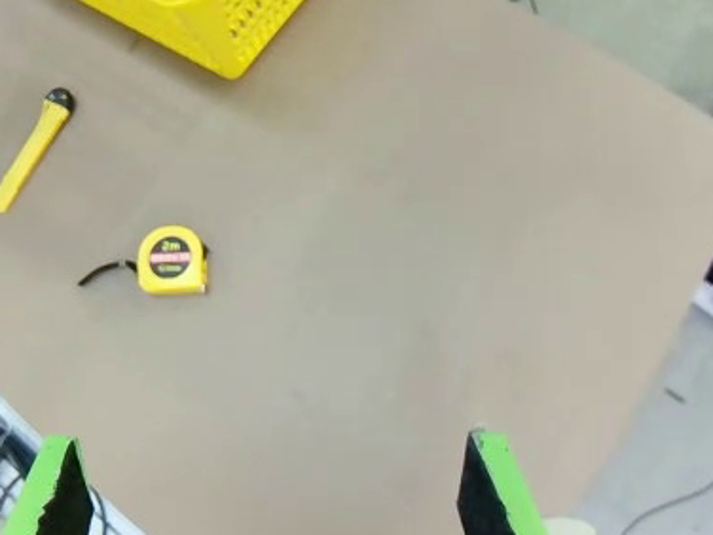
further back: point (175, 217) or point (382, 534)	point (175, 217)
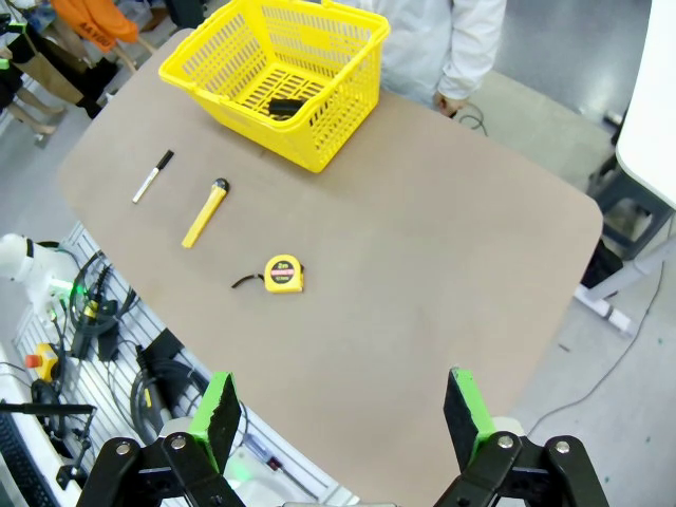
further back: point (191, 180) or point (367, 83)	point (191, 180)
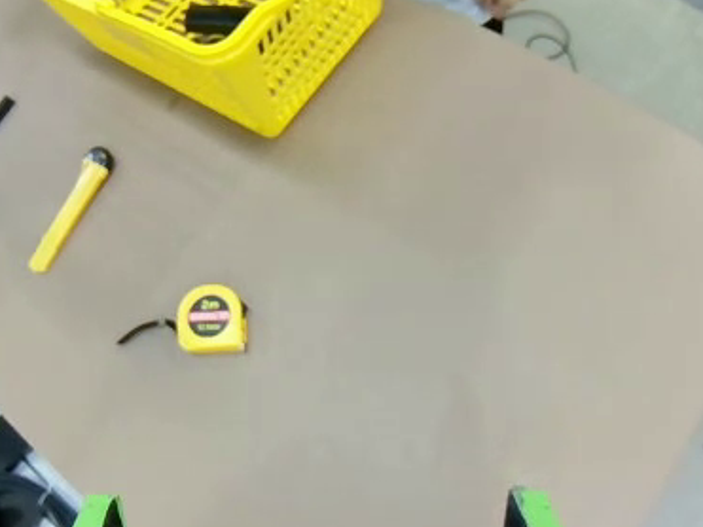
further back: point (38, 97) or point (118, 491)	point (38, 97)
